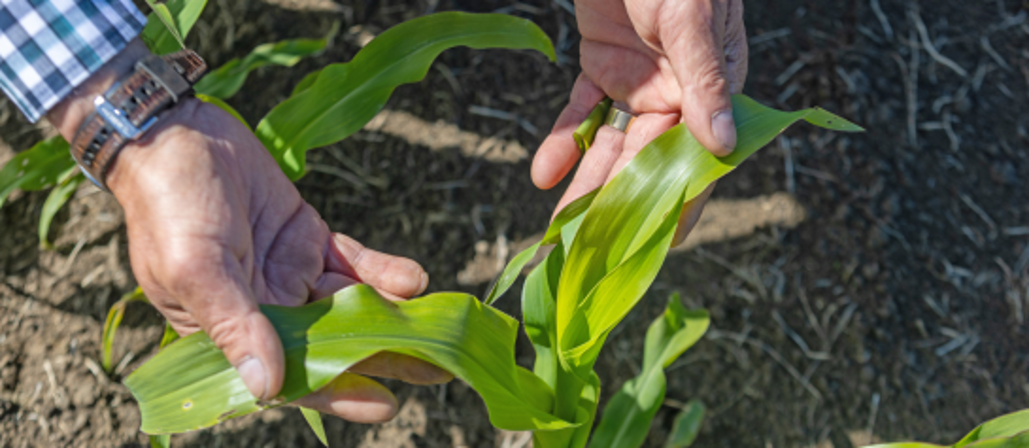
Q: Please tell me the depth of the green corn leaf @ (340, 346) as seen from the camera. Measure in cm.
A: 31.5 centimeters
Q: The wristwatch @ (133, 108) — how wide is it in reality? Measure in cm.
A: 2.5 centimeters
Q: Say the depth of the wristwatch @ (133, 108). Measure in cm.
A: 33.9 centimeters
